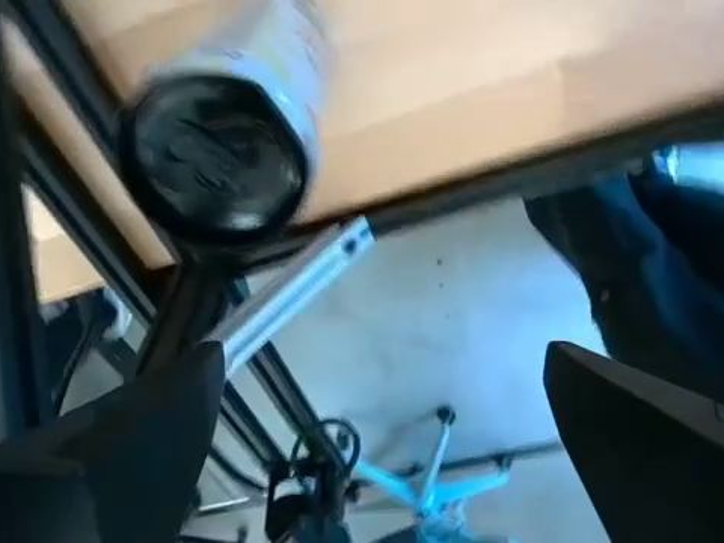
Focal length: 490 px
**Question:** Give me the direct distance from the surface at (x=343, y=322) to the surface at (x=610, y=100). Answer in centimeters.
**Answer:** 126.4

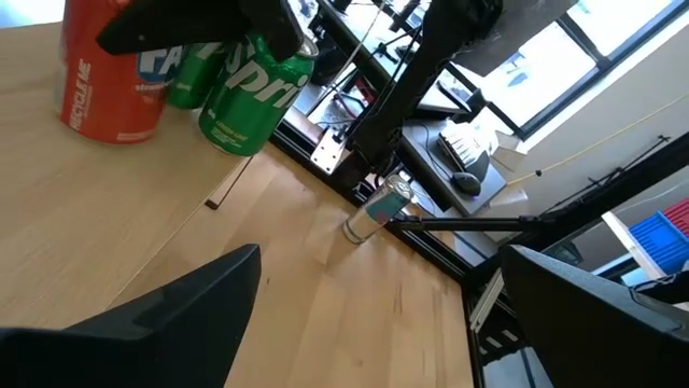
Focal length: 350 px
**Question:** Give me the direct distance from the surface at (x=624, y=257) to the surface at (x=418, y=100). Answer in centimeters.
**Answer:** 319.5

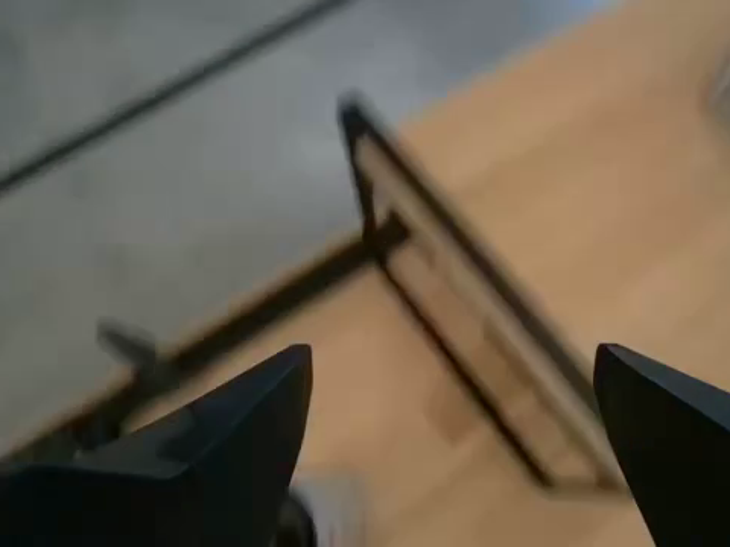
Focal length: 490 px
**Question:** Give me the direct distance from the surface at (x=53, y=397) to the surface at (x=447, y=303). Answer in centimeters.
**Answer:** 117.6

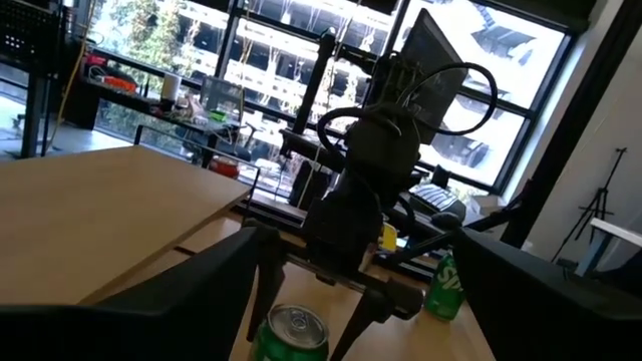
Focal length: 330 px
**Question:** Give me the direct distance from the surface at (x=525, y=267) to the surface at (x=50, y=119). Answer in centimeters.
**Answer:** 326.5

